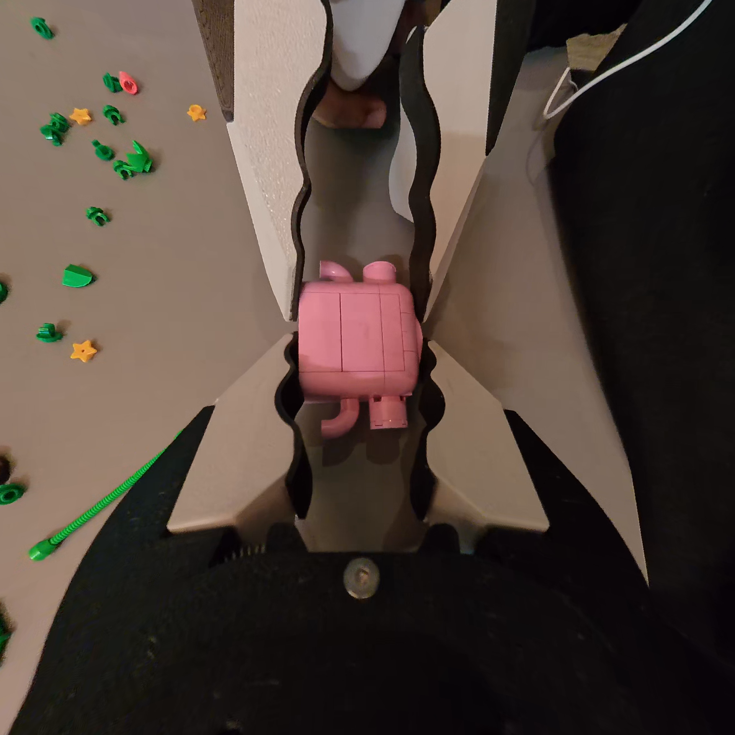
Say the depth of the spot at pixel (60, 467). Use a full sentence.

Along the camera's viewing axis, the spot at pixel (60, 467) is 5 in out.

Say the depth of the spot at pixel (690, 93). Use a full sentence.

Along the camera's viewing axis, the spot at pixel (690, 93) is 5 in out.

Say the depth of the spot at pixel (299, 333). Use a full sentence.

Along the camera's viewing axis, the spot at pixel (299, 333) is 5 in out.

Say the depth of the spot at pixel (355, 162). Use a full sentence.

Along the camera's viewing axis, the spot at pixel (355, 162) is 7 in out.

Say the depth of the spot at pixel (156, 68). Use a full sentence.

Along the camera's viewing axis, the spot at pixel (156, 68) is 7 in out.

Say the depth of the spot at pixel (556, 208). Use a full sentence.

Along the camera's viewing axis, the spot at pixel (556, 208) is 7 in out.

